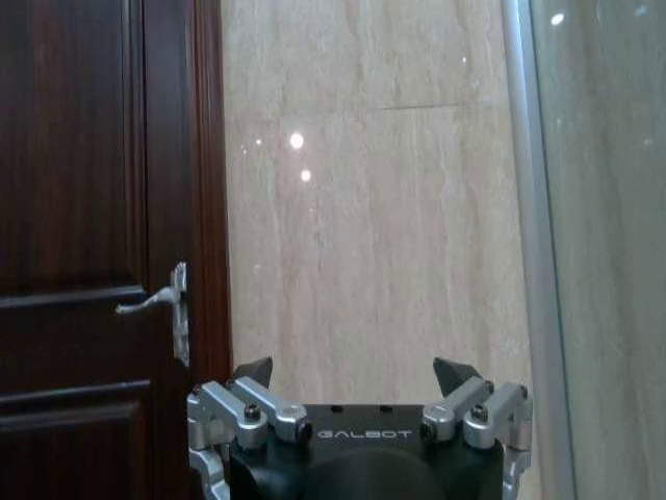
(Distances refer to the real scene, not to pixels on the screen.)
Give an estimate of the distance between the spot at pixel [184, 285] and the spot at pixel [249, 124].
26.0cm
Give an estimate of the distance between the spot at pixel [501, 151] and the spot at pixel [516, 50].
13.2cm
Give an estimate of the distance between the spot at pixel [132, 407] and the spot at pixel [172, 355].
10.4cm
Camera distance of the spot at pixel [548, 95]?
57.7cm
